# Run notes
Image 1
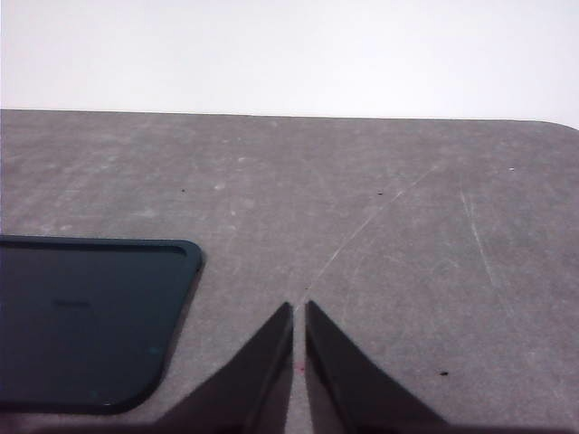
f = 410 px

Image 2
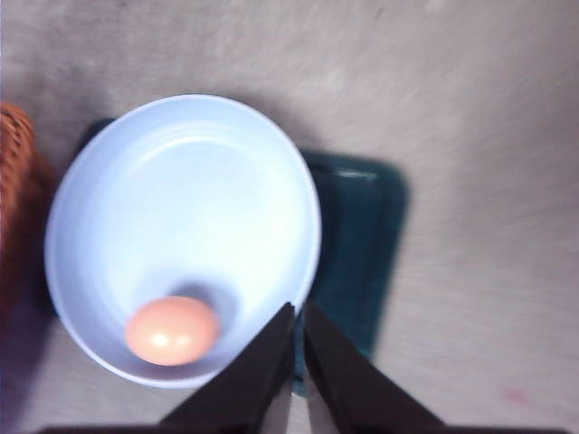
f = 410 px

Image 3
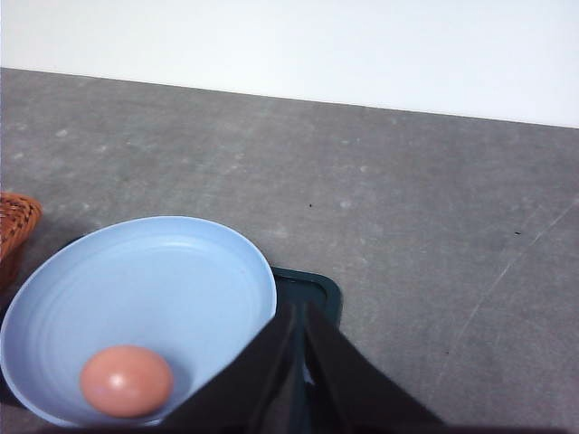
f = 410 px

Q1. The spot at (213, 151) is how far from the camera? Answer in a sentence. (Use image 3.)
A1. The camera sees the spot at (213, 151) at a depth of 56.5 centimeters.

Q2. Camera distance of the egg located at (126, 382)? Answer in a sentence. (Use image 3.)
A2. The camera sees the egg located at (126, 382) at a depth of 25.4 centimeters.

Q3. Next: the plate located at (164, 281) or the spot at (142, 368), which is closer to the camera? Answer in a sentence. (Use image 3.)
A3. Looking at the plate located at (164, 281) and the spot at (142, 368), what sits nearer the lens is the spot at (142, 368).

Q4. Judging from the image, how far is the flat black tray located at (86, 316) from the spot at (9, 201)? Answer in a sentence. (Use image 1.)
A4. A string stretched from the flat black tray located at (86, 316) to the spot at (9, 201) would measure 22.9 centimeters.

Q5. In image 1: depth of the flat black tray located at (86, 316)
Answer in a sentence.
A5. The distance between the lens and the flat black tray located at (86, 316) is 29.1 centimeters.

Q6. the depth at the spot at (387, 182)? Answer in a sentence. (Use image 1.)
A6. The spot at (387, 182) has a depth from the camera of 50.8 centimeters.

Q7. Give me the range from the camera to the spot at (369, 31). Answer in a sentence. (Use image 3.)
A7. The depth of the spot at (369, 31) is 62.6 centimeters.

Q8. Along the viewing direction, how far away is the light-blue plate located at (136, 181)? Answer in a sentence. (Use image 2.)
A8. Along the camera's viewing axis, the light-blue plate located at (136, 181) is 31.5 centimeters out.

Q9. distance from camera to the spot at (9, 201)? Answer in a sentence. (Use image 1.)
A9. The depth of the spot at (9, 201) is 43.5 centimeters.

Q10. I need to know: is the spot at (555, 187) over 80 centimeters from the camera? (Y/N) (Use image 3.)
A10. N.

